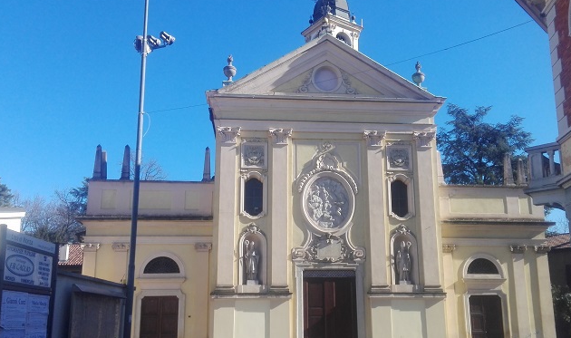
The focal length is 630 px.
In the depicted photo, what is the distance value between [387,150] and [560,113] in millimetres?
12504

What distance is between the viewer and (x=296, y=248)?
24032mm

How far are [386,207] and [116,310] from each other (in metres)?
12.8

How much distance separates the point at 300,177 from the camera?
2477 centimetres

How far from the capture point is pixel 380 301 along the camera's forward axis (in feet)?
76.7

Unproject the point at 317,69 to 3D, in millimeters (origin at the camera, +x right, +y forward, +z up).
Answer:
(1336, 26021, 4124)

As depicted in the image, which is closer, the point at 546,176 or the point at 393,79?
the point at 546,176

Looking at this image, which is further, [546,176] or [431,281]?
[431,281]

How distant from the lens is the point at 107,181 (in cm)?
2579

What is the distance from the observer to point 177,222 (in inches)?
987

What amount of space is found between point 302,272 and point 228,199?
3.95 meters

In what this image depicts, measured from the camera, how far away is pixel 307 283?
78.7 ft

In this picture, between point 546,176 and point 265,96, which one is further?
point 265,96

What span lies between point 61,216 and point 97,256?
32.1 meters

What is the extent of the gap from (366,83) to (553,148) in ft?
42.9

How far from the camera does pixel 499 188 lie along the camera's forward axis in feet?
85.4

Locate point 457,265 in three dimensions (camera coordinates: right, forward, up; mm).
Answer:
(6887, 24983, -3851)

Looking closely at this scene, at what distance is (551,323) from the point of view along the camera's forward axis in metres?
24.4

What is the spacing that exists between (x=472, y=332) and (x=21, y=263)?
1916 cm

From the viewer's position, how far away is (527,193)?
46.5 feet

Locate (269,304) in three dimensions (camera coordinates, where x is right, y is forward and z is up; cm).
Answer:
(-58, 2336, -504)
